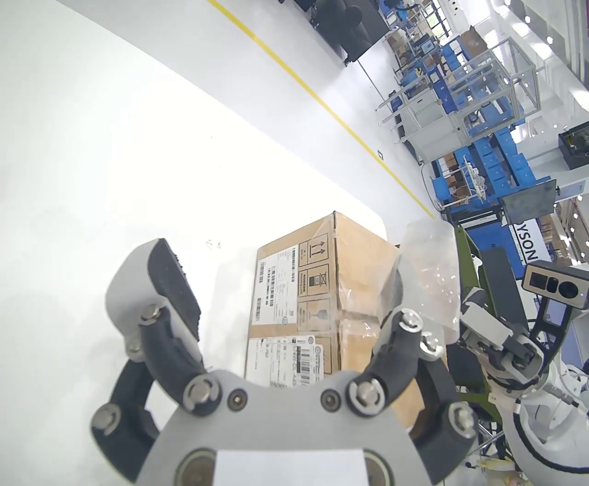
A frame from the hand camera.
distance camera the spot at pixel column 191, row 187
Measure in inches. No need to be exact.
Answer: 13 inches
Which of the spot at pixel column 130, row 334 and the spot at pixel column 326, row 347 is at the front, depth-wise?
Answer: the spot at pixel column 130, row 334
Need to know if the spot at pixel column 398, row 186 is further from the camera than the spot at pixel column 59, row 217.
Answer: yes
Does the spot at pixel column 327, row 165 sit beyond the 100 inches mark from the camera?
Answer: no
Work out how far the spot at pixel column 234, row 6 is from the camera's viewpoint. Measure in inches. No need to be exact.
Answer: 65 inches
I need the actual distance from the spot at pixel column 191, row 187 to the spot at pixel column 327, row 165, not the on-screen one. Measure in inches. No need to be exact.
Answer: 72 inches
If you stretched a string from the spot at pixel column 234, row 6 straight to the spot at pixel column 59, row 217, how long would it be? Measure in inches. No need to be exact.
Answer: 95 inches
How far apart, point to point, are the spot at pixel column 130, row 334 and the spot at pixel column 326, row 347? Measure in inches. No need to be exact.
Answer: 7 inches
